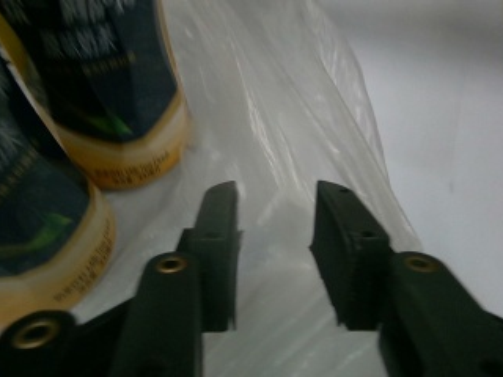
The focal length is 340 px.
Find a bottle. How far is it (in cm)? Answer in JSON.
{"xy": [96, 44], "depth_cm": 9.6}
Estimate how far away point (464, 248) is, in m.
0.15
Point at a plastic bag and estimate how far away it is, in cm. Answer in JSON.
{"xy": [286, 134], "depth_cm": 17.3}
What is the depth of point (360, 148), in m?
0.17
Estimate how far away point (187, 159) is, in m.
0.16
